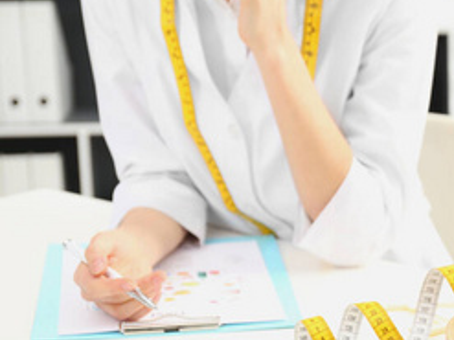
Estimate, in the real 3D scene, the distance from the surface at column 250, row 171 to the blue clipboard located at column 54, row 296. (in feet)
1
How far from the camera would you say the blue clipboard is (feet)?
6
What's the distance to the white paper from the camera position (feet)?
6
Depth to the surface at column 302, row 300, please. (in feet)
6
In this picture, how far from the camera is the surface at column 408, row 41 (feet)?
6
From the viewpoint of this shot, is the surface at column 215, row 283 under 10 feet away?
yep
